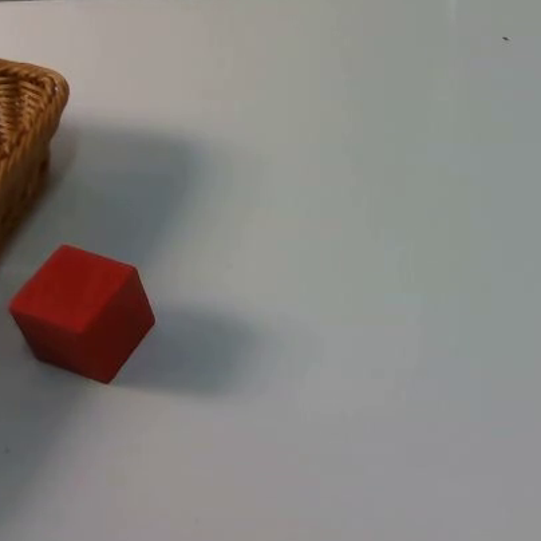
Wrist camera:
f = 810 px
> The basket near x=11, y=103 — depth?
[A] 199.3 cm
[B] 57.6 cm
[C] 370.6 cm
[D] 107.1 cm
B
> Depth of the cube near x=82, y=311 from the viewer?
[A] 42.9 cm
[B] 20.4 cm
A
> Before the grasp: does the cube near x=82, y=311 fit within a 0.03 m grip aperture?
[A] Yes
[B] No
B
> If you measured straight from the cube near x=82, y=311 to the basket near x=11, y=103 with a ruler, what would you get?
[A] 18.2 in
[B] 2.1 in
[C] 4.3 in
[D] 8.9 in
D
